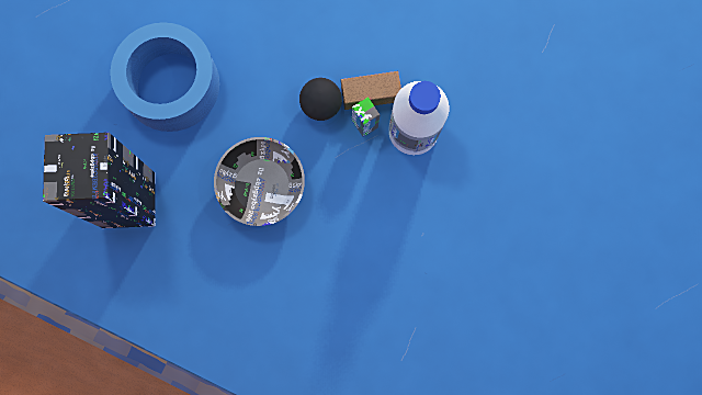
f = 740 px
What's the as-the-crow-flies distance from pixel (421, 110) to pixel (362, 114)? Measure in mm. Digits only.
92

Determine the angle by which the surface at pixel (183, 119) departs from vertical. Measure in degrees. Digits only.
1

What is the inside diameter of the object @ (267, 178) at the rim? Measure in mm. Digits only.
92

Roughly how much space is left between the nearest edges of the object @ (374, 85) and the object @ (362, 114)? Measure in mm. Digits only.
5

